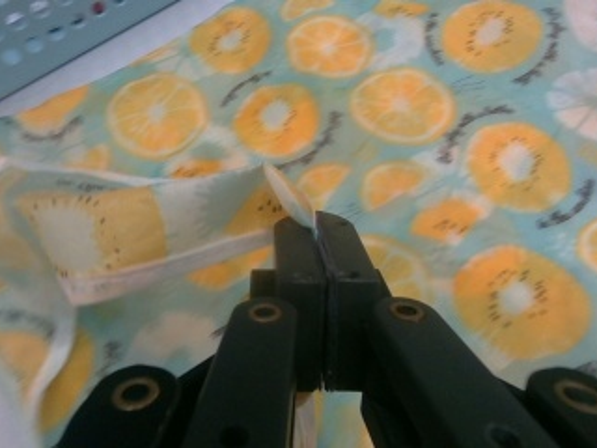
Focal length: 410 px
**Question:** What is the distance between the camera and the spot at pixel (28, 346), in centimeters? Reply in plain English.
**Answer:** The camera sees the spot at pixel (28, 346) at a depth of 16.9 cm.

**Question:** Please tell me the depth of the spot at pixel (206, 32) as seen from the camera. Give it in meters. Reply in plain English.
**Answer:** The spot at pixel (206, 32) appears at a camera distance of 0.240 m.

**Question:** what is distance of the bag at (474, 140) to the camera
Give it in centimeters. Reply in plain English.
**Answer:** The bag at (474, 140) appears at a camera distance of 20.3 cm.

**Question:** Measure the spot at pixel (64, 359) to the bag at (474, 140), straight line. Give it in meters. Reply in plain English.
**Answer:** The vector from the spot at pixel (64, 359) to the bag at (474, 140) has a length of 0.214 m.

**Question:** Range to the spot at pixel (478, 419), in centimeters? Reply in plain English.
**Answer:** From the lens, the spot at pixel (478, 419) is about 5.0 cm away.

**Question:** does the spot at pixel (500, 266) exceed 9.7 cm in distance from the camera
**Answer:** Yes

